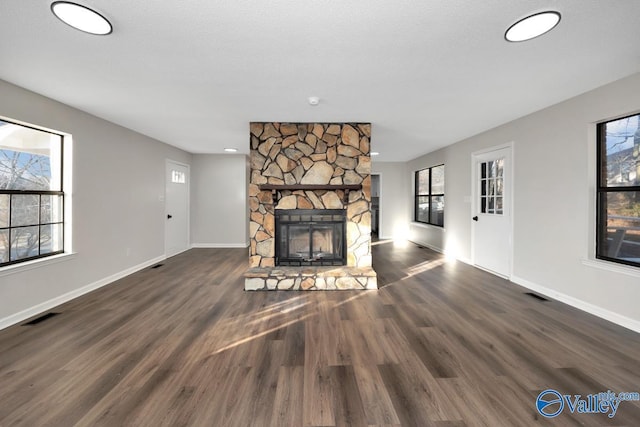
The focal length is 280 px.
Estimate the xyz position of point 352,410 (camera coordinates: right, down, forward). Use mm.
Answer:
(185, 1120, 1591)

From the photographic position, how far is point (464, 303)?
323 cm

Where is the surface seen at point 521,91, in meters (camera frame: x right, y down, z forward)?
(2.07, -1.25, 2.88)

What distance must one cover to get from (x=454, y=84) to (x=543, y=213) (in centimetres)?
213

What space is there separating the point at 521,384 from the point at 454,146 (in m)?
4.70

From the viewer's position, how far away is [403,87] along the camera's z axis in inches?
108

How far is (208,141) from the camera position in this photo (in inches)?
206

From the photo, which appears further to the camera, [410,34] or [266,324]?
[266,324]

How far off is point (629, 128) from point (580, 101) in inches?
20.9

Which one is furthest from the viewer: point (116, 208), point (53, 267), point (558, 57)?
point (116, 208)

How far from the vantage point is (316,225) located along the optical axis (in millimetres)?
4059

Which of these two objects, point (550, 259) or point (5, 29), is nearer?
point (5, 29)

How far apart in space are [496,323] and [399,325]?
0.95 meters

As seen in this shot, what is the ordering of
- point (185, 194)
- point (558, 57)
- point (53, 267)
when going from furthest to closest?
point (185, 194) → point (53, 267) → point (558, 57)

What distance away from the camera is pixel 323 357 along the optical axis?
2.13 m

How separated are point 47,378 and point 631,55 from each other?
4.84 meters

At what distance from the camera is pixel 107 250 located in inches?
156

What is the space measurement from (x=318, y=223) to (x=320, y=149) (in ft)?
3.49

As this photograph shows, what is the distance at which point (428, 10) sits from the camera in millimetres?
1642

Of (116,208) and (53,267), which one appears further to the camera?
(116,208)

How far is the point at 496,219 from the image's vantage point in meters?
4.41

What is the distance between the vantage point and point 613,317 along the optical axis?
271 centimetres

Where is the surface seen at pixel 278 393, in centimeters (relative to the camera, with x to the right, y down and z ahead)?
(-26, 112, 174)
